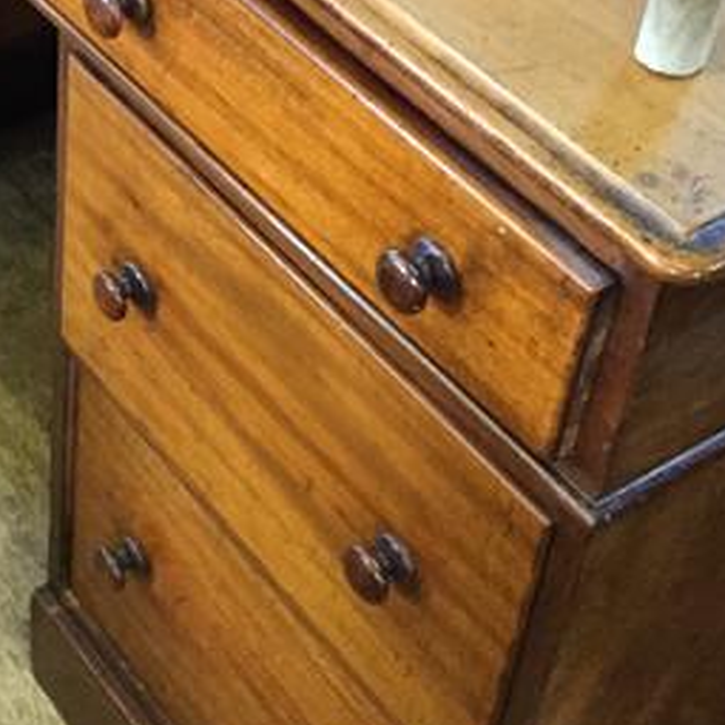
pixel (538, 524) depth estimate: 146.8cm.
